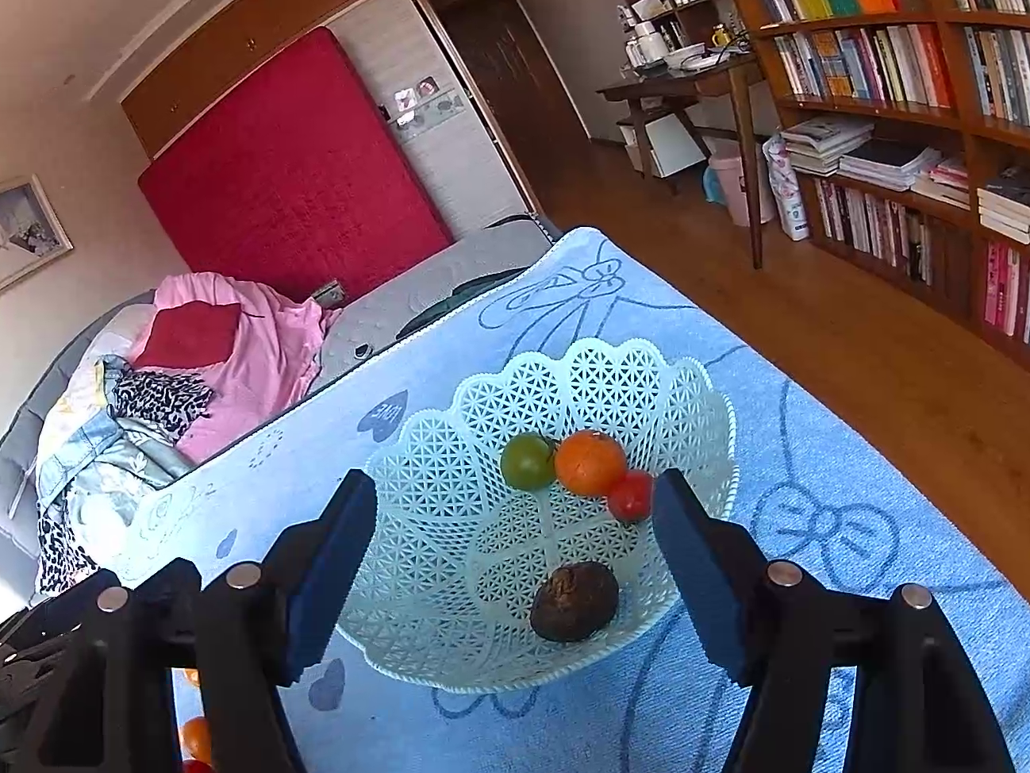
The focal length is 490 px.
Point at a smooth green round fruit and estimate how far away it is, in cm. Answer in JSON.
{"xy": [530, 455], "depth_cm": 27.6}
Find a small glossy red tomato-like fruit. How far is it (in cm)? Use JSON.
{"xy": [632, 494], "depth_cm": 22.5}
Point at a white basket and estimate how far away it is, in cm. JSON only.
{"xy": [464, 548], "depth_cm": 27.3}
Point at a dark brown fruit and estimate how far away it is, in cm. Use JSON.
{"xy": [574, 601], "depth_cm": 18.1}
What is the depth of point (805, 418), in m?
0.230
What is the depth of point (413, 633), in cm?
20.2
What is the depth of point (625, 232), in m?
2.519
